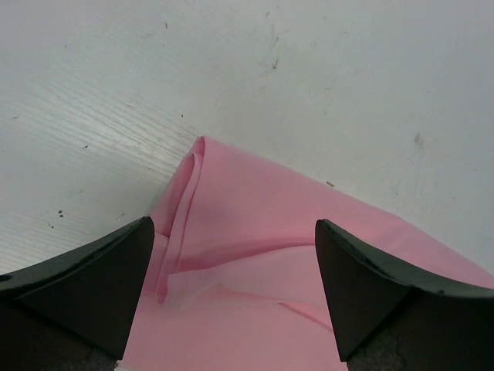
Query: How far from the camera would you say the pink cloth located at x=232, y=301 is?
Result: 0.267 m from the camera.
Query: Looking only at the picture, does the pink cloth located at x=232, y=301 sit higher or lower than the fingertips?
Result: The pink cloth located at x=232, y=301 is lower in the picture.
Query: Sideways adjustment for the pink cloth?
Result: 0.006 m left to line up with the pink cloth.
